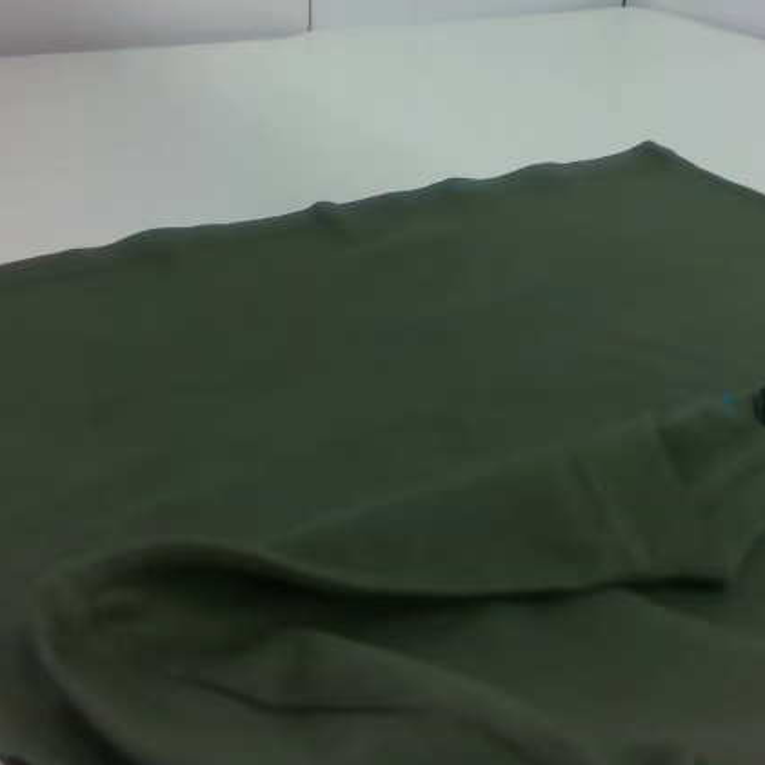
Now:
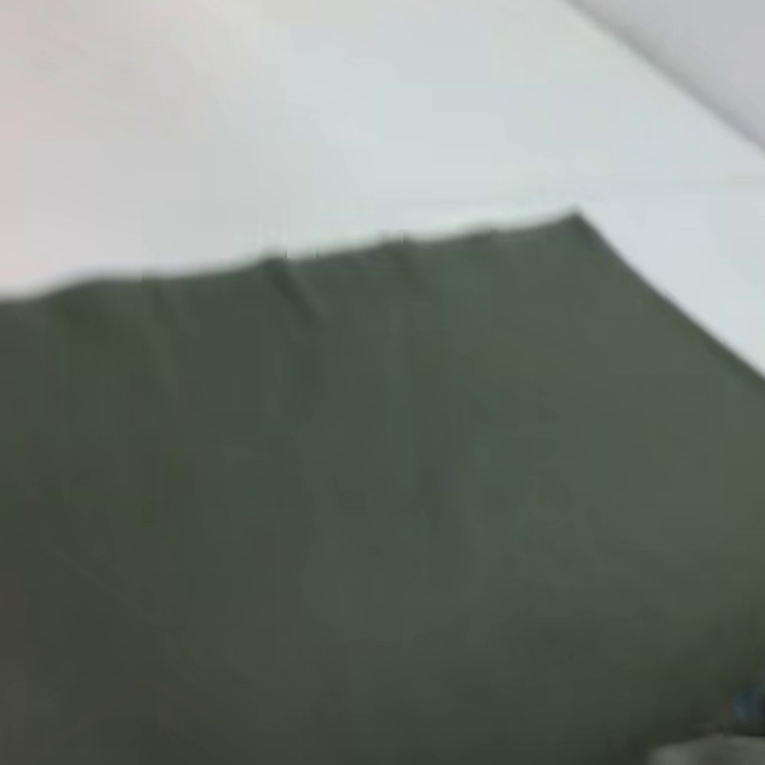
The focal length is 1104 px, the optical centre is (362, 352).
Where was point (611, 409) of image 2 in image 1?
out of view
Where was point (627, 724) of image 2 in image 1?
out of view
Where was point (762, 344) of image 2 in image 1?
out of view
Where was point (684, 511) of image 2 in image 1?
out of view
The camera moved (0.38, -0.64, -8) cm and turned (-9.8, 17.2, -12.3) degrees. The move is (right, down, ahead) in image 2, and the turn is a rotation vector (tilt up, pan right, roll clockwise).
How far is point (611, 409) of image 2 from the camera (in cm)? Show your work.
Same point in image 1: out of view, so can't triangulate
Estimated depth ≈ 50.3 cm
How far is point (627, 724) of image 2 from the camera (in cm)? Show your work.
Same point in image 1: out of view, so can't triangulate
Estimated depth ≈ 35.4 cm
